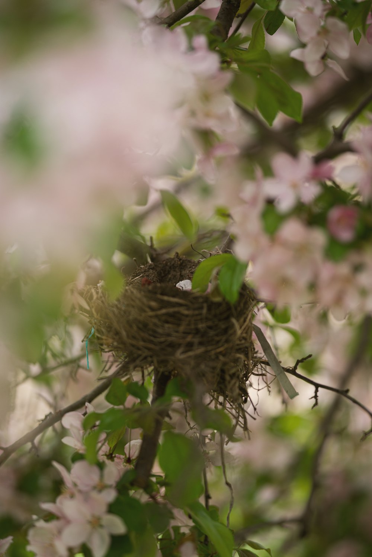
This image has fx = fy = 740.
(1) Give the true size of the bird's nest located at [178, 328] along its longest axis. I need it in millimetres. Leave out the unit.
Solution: 132
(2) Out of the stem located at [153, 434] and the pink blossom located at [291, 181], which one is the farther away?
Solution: stem
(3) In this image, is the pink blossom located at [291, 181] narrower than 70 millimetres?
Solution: Yep.
